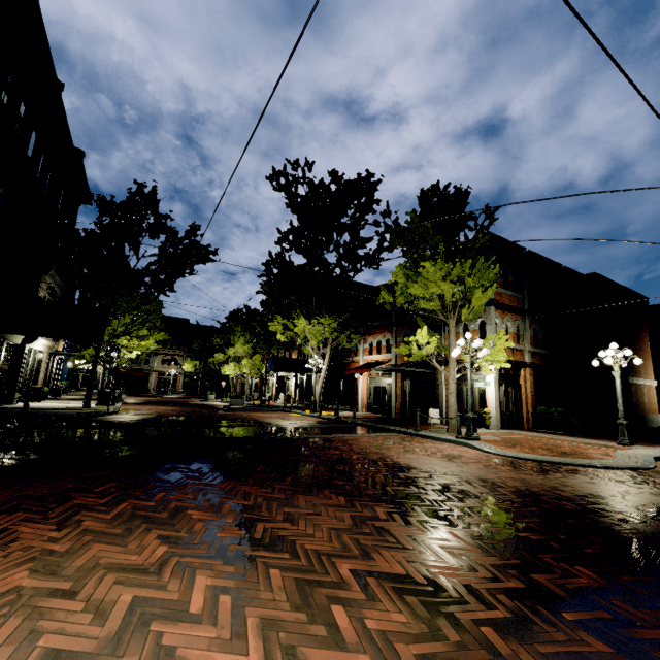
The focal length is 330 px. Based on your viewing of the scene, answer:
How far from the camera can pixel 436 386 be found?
18750 millimetres

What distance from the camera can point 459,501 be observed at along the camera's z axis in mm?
4973

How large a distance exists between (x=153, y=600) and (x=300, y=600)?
1.05 meters

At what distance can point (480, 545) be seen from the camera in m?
3.54

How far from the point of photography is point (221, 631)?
2.09 m

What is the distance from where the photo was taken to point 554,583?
9.39ft

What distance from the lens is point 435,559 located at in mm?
3176

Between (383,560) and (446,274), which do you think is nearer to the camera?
(383,560)

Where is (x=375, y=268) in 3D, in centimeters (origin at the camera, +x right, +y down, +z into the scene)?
(356, -476, 2558)

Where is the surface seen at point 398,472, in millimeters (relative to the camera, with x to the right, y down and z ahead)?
(1369, 2852, 6590)

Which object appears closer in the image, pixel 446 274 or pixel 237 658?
pixel 237 658

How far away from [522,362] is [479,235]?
736cm

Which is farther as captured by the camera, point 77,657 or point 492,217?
point 492,217

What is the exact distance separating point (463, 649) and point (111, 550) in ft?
9.81

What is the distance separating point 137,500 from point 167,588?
222 cm

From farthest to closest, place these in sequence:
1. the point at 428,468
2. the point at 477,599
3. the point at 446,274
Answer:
the point at 446,274
the point at 428,468
the point at 477,599

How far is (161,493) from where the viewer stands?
15.2 feet

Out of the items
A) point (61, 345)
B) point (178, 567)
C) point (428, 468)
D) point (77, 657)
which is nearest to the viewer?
point (77, 657)

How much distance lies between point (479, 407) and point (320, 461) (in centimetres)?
1203

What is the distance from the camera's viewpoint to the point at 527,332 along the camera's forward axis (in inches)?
692

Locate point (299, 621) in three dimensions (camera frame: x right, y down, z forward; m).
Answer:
(-0.21, 1.97, 2.23)

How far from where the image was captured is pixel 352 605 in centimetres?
242

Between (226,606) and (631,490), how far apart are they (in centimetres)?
757
